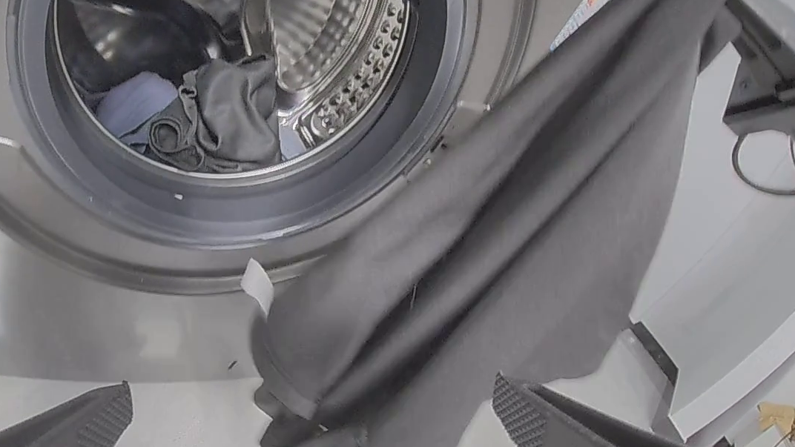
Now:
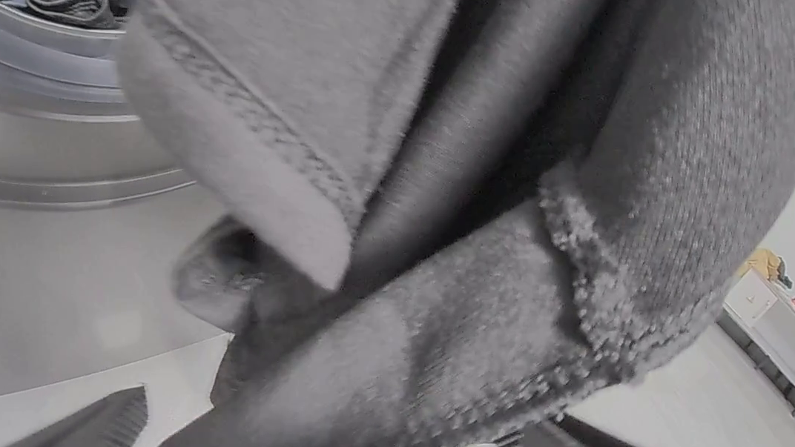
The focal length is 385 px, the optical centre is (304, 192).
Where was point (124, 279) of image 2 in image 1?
[176, 332]
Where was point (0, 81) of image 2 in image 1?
[129, 225]
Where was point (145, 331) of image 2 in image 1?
[180, 364]
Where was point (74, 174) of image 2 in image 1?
[161, 272]
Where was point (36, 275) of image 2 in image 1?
[121, 320]
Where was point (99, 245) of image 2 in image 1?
[165, 312]
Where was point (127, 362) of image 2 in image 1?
[160, 380]
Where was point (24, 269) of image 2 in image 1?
[114, 315]
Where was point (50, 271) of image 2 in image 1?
[130, 319]
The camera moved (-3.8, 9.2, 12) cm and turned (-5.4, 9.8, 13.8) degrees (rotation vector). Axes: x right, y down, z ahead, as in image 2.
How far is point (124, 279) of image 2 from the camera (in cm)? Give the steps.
Same point in image 1: (176, 332)
Lens distortion: too large to triangulate
Estimated depth ≈ 27.8 cm
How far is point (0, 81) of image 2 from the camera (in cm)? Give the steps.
Same point in image 1: (129, 225)
Lens distortion: too large to triangulate
Estimated depth ≈ 15.1 cm
